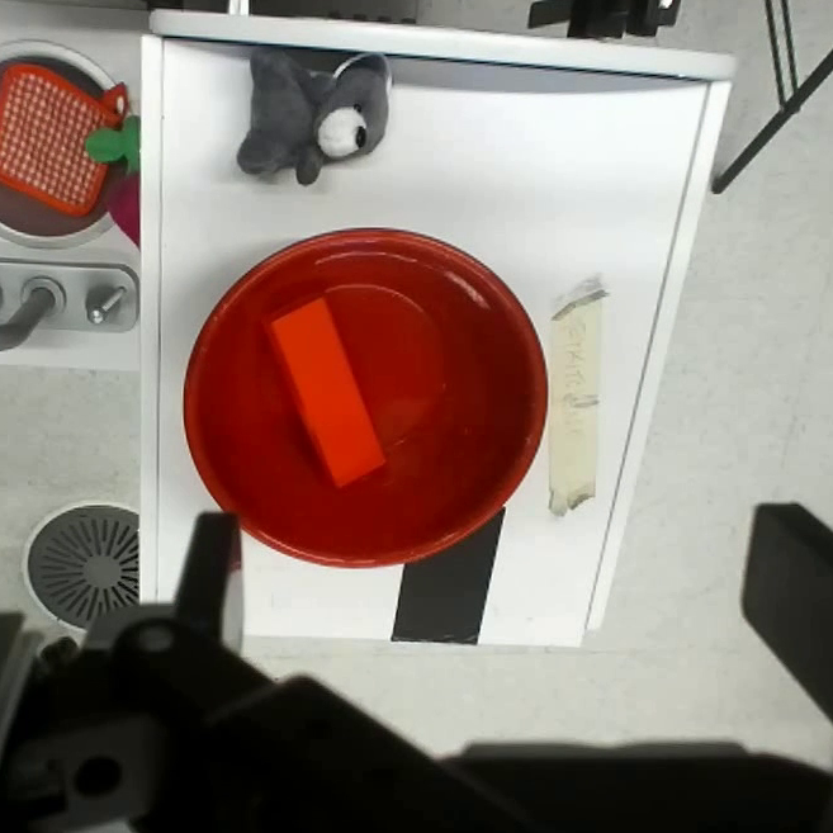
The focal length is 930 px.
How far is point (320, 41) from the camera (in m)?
0.356
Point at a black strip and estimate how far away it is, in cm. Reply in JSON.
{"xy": [453, 591], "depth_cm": 49.6}
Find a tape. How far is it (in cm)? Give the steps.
Position in the image: (576, 401)
Edge pixels: (566, 513), (580, 285)
Apparent size = √((580 − 566)² + (513 − 285)²) = 228 px
Actual size ≈ 11.9 cm
Depth = focal length × actual size / apparent size = 930 × 11.9 / 228 = 48.5 cm
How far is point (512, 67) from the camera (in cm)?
39.8
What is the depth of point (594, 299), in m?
0.440
